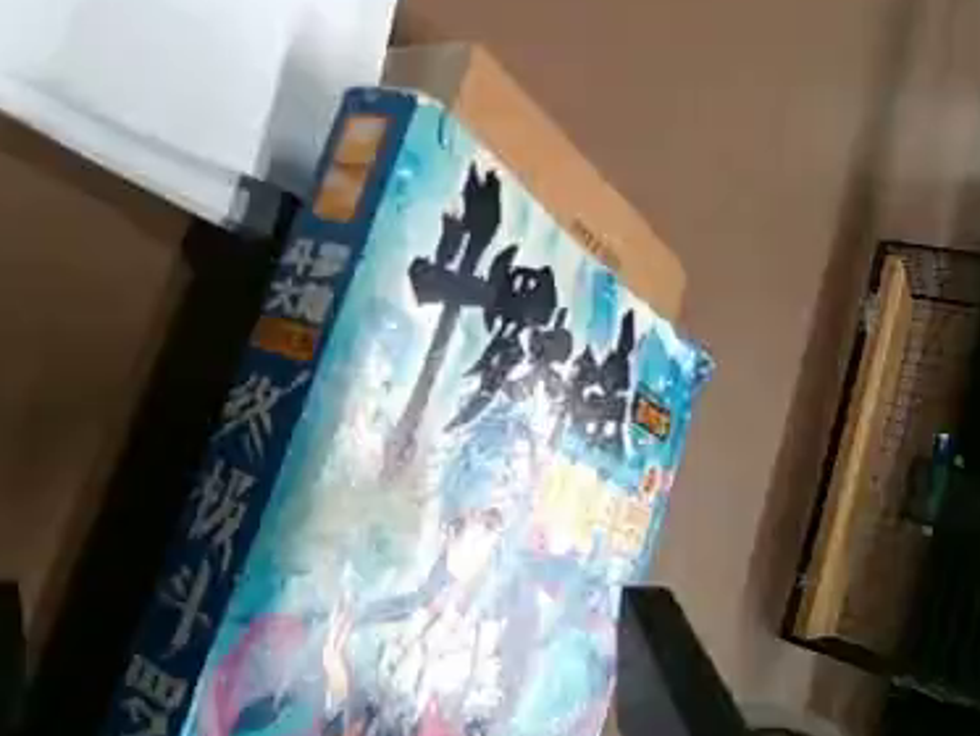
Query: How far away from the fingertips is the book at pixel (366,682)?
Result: around 2.7 centimeters
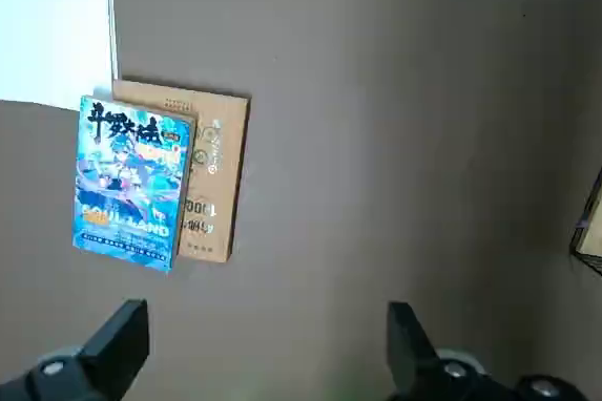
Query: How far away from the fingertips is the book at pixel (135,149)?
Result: around 41.0 centimeters
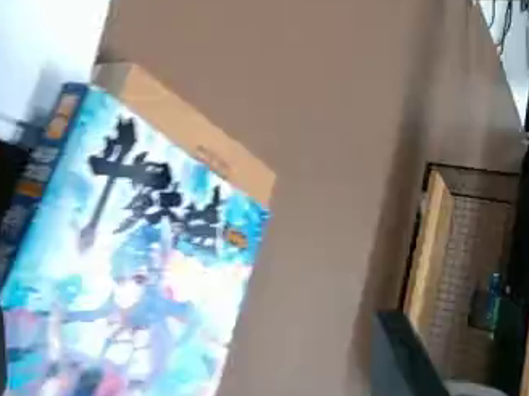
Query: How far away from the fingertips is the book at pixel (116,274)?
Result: around 10.0 centimeters
